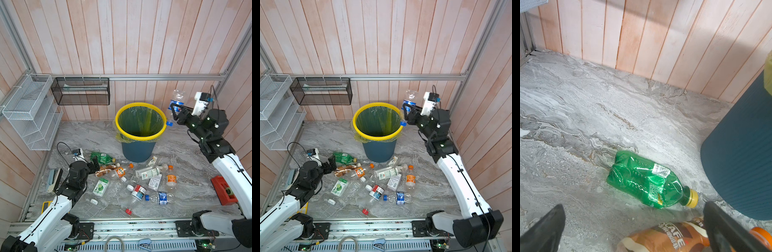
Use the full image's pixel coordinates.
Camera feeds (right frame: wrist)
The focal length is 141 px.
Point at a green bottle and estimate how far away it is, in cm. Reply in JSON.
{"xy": [648, 181], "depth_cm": 23.5}
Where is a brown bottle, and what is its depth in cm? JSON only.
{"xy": [666, 237], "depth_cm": 17.5}
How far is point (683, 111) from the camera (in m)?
0.433
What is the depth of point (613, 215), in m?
0.224
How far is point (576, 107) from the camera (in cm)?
33.9
